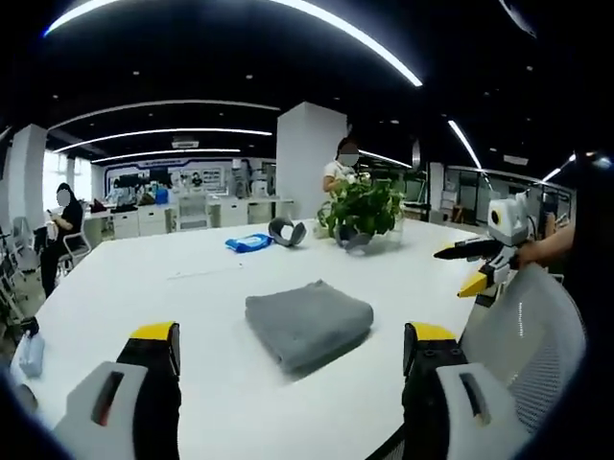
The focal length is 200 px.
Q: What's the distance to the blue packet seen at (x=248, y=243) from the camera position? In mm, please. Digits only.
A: 768
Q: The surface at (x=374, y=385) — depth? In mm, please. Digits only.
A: 205
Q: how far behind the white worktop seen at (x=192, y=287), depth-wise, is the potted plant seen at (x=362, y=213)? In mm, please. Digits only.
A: 351
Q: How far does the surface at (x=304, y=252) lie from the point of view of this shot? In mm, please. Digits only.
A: 762
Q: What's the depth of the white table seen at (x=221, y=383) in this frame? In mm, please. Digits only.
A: 201
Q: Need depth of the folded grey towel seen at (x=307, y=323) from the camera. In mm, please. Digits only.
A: 303
